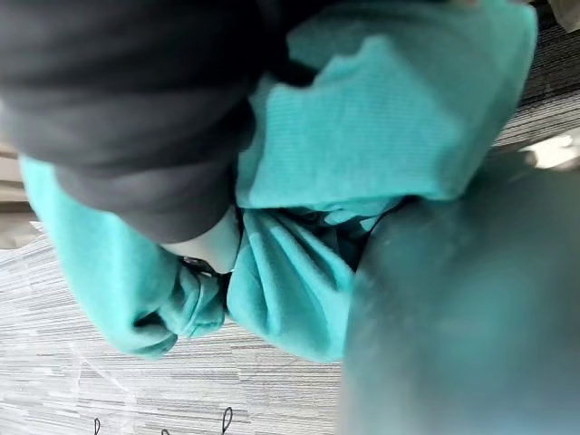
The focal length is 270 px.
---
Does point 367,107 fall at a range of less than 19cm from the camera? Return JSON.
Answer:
{"value": true}
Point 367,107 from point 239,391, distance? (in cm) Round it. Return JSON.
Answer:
{"value_cm": 92}
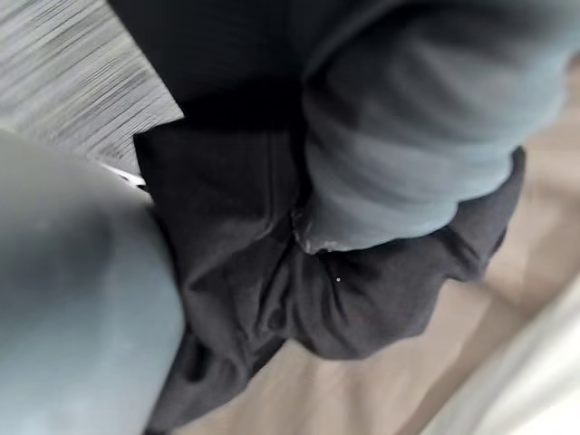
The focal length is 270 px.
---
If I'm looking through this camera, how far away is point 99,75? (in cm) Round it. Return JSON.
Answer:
{"value_cm": 85}
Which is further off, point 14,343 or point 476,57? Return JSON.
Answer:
{"value": "point 14,343"}
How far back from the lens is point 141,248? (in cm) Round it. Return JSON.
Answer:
{"value_cm": 11}
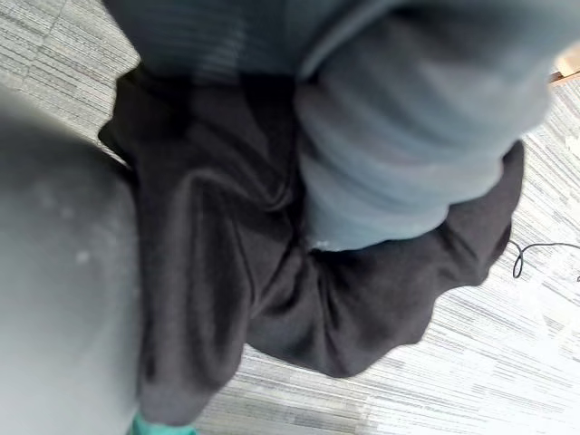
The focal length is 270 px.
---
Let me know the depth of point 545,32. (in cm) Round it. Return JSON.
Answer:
{"value_cm": 7}
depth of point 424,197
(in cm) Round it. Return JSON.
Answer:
{"value_cm": 10}
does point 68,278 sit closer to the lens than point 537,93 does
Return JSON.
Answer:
{"value": false}
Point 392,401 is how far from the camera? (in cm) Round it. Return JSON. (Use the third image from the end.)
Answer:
{"value_cm": 12}
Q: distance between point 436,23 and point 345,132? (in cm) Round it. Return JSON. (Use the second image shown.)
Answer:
{"value_cm": 3}
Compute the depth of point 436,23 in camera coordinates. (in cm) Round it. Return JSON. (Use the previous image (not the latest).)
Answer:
{"value_cm": 6}
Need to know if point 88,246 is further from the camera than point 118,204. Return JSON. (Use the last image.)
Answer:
{"value": true}
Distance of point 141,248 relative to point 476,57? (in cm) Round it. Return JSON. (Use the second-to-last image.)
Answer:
{"value_cm": 12}
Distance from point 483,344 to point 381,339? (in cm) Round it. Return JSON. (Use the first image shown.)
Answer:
{"value_cm": 5}
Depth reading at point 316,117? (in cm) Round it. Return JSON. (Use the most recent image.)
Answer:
{"value_cm": 9}
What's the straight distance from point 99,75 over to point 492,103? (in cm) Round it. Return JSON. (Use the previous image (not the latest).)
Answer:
{"value_cm": 111}
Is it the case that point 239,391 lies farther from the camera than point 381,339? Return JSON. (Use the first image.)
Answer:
{"value": true}
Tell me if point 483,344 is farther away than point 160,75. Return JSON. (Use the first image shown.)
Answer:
{"value": true}
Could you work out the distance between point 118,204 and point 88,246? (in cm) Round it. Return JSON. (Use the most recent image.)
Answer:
{"value_cm": 5}
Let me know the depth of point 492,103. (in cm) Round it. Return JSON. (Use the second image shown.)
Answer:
{"value_cm": 7}
